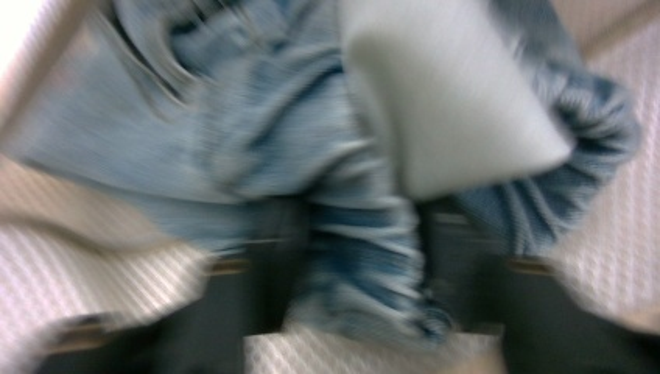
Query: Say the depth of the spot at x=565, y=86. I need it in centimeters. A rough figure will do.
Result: 10
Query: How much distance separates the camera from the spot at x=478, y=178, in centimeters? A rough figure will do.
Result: 9
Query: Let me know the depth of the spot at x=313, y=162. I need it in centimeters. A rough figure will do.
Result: 9
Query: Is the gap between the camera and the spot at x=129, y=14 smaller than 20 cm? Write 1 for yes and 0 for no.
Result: 1
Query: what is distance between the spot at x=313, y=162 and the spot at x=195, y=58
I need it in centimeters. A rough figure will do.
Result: 7
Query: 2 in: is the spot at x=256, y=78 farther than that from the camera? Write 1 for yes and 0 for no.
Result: 1
